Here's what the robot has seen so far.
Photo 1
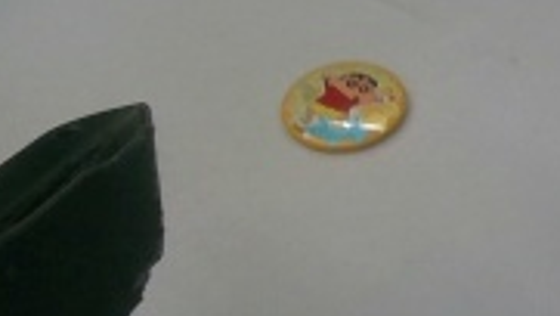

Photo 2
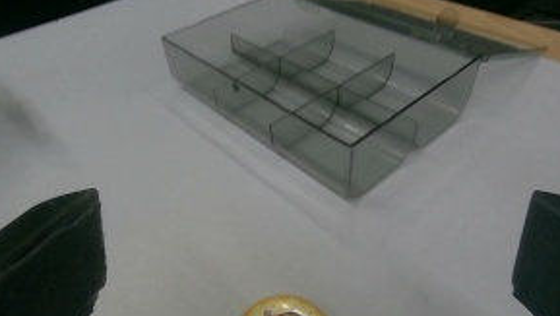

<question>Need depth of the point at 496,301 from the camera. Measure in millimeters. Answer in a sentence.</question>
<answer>The z-distance from the camera to the point at 496,301 is 190 mm.</answer>
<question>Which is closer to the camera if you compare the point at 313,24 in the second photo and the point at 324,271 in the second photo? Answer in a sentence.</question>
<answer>Between the point at 313,24 in the second photo and the point at 324,271 in the second photo, the one closer to the camera is the point at 324,271 in the second photo.</answer>
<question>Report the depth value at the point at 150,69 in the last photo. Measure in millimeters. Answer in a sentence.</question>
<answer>The distance from the camera to the point at 150,69 in the last photo is 370 mm.</answer>
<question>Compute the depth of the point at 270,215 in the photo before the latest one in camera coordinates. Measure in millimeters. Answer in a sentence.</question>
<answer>The point at 270,215 in the photo before the latest one appears at a camera distance of 214 mm.</answer>
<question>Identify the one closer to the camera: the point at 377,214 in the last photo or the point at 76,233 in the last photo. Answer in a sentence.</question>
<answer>From the camera's viewpoint, the closer of the point at 377,214 in the last photo and the point at 76,233 in the last photo is the point at 76,233 in the last photo.</answer>
